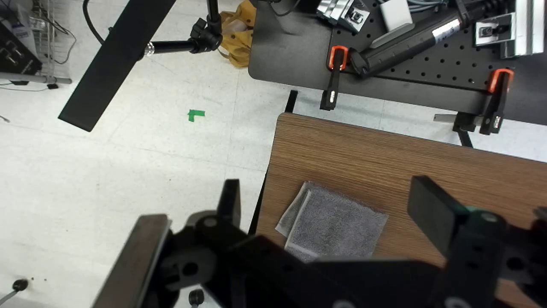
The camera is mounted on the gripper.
estimated 3D distance, pixel <210, 93> to pixel <160, 200>: 60 cm
distance from camera to pixel <487, 229>: 10 cm
estimated 3D distance, pixel <218, 109> to pixel <183, 278>: 140 cm
pixel <183, 278> observed depth: 10 cm
